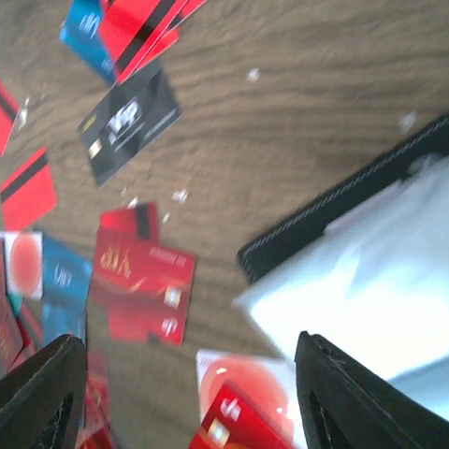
[request] Sweeping upward from the bottom border of the picture, would the red credit card at <141, 278> be reached after the dark grey VIP card at <139, 108>?
[reply] no
[request] Does the dark grey VIP card at <139, 108> come before or after the image centre in a right-to-left scan?
[reply] after
